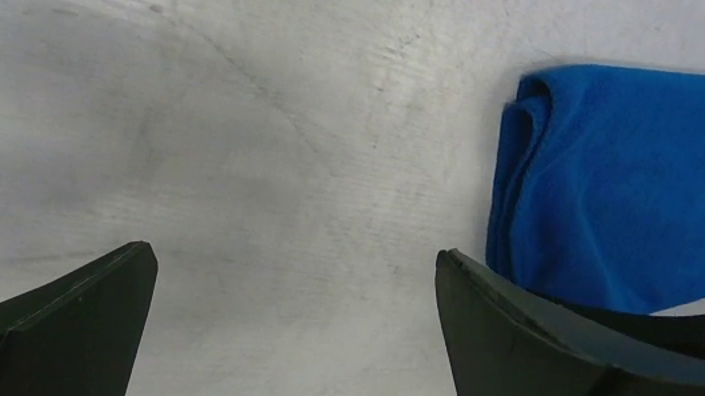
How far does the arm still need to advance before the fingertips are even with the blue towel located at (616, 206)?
5.2 in
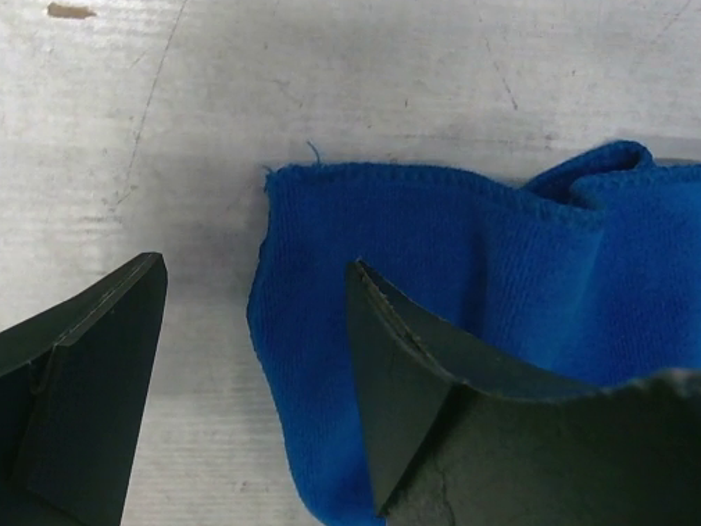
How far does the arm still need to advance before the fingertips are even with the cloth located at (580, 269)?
0.3 in
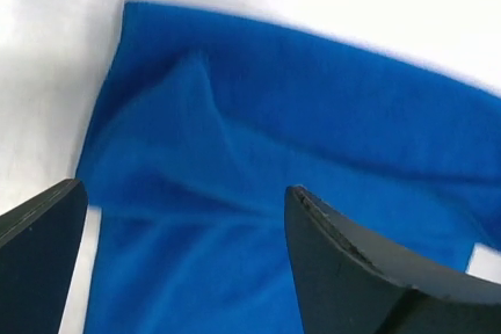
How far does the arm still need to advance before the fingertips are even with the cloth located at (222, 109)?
3.1 in
